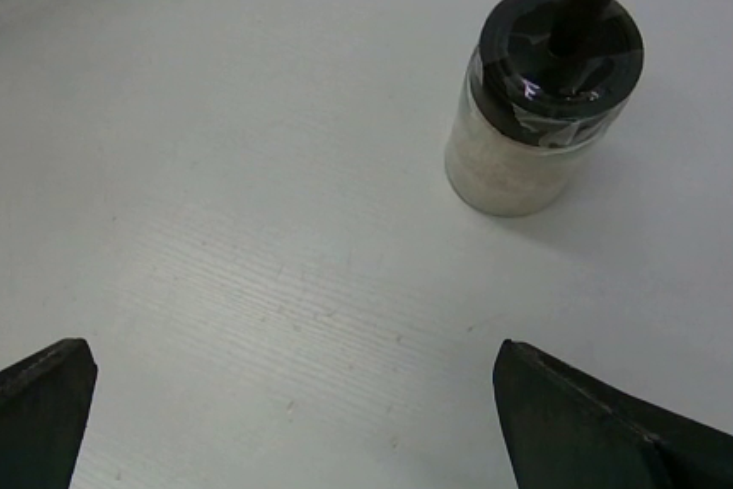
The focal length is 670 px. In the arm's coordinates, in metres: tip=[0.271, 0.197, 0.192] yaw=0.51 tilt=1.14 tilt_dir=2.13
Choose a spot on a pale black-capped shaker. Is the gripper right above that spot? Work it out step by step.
Pale black-capped shaker: at (542, 109)
Going straight down, the gripper lands at: (336, 407)
Error right in the picture ≈ 0.084 m
Error up in the picture ≈ 0.101 m
Picture right, in the arm's axes = (cos(yaw), sin(yaw)) = (cos(0.51), sin(0.51)) = (0.873, 0.488)
Picture up, in the arm's axes = (-sin(yaw), cos(yaw)) = (-0.488, 0.873)
Move = error right × picture right + error up × picture up = 0.084 × (0.873, 0.488) + 0.101 × (-0.488, 0.873) = (0.024, 0.129) m
Target = tip + move = (0.271, 0.197) + (0.024, 0.129) = (0.295, 0.326) m
Distance to move = √(0.024² + 0.129²) = 0.131 m
Lined up (within 0.02 m)? 0.131 ≥ 0.02, so no
